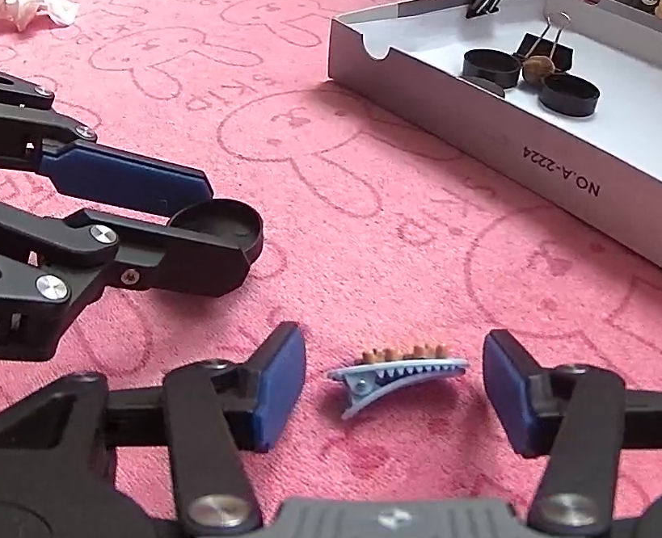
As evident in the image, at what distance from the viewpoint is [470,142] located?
10.08 inches

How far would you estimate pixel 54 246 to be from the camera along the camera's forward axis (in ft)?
0.436

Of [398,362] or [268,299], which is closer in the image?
[398,362]

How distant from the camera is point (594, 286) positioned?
0.204 metres

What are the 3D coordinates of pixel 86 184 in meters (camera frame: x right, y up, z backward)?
(-0.080, 0.025, -0.183)

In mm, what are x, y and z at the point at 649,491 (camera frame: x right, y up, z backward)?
(85, -65, -142)

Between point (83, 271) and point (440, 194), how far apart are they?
0.149 m

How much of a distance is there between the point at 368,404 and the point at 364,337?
0.100 ft

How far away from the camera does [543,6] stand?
0.412 meters

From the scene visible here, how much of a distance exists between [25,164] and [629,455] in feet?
0.664

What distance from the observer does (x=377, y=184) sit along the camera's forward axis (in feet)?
0.803

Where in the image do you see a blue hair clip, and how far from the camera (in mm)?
(395,376), 161 mm

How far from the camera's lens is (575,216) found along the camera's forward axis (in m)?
0.228

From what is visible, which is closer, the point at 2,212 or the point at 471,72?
the point at 2,212

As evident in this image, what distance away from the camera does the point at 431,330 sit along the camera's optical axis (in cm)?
18.8

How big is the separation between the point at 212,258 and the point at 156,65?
0.677 ft

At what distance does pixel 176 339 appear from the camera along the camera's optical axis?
0.601 ft

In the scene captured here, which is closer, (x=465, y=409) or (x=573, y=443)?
(x=573, y=443)
